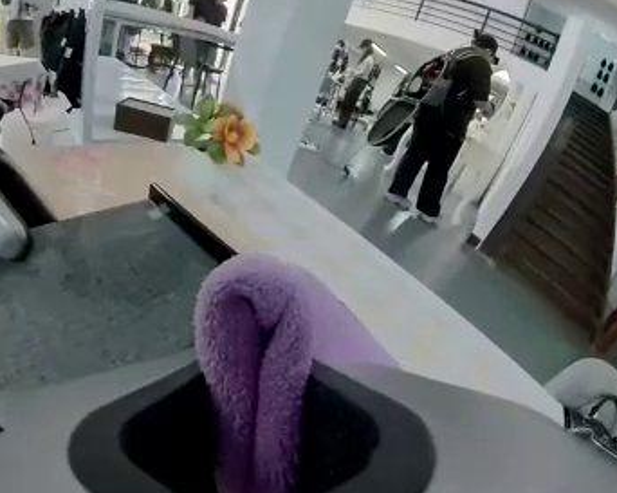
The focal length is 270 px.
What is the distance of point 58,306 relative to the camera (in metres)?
0.11

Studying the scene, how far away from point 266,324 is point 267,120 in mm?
844

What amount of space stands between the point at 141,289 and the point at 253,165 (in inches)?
17.17

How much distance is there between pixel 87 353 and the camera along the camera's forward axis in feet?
0.35

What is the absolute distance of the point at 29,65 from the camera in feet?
3.15

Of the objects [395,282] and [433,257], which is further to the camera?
[433,257]

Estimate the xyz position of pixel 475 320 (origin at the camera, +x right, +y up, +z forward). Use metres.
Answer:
(0.931, -0.420, 1.446)

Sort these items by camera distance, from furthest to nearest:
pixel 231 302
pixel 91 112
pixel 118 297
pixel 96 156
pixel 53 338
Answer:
pixel 91 112 → pixel 96 156 → pixel 118 297 → pixel 53 338 → pixel 231 302

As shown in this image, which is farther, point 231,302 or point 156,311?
point 156,311

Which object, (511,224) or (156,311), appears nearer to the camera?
(156,311)

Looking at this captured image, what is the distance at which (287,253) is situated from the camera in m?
0.35

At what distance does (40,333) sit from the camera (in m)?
0.10

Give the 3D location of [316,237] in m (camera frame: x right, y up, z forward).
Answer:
(0.012, 0.013, 0.408)

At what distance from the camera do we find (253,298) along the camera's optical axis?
0.07 m

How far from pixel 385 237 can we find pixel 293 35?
1.36m

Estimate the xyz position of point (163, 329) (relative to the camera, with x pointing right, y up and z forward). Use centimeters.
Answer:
(-8.0, -4.9, 13.9)

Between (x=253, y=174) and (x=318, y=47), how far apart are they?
0.56m

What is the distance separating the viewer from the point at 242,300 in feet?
0.23

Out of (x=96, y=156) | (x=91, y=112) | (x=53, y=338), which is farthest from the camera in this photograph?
(x=91, y=112)

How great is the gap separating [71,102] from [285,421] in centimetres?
90.7

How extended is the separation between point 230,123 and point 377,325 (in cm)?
29.3

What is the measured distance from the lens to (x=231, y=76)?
77.6cm

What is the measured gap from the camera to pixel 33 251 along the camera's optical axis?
0.12 metres
